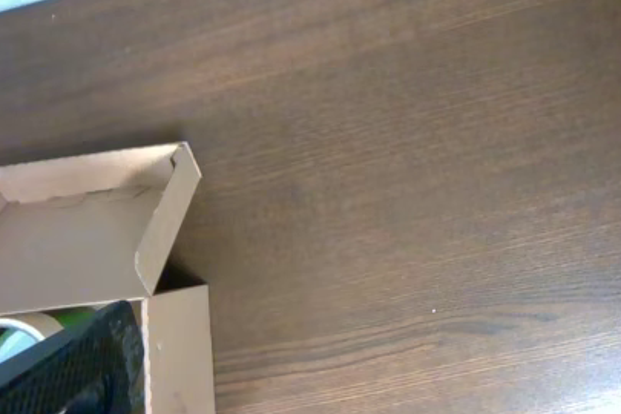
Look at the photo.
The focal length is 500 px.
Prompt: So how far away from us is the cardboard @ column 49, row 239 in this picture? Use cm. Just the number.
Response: 42.1

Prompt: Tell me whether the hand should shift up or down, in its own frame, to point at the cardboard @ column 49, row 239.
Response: down

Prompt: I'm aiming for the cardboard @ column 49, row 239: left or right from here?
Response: left

